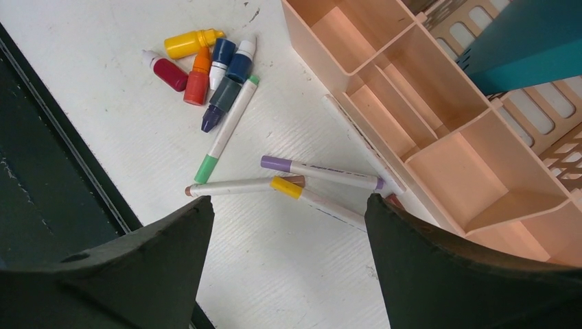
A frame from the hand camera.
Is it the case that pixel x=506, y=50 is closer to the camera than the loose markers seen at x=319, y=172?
yep

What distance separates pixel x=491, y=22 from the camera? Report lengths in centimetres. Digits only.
28.3

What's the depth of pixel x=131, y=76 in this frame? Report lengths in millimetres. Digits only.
321

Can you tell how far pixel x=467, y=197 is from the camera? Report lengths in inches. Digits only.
10.5

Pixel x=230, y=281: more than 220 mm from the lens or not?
yep

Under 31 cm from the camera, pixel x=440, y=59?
yep

